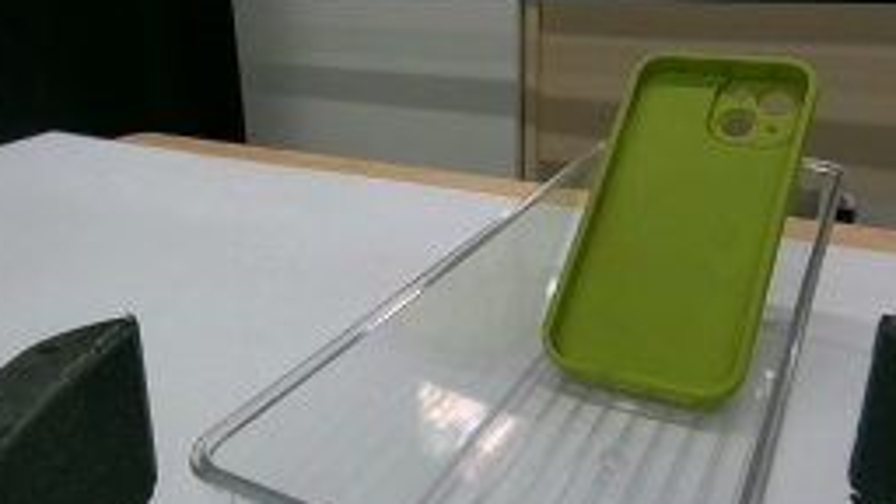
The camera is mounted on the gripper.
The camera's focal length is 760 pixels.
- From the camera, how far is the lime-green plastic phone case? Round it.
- 29 centimetres
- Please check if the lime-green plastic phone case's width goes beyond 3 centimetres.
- yep
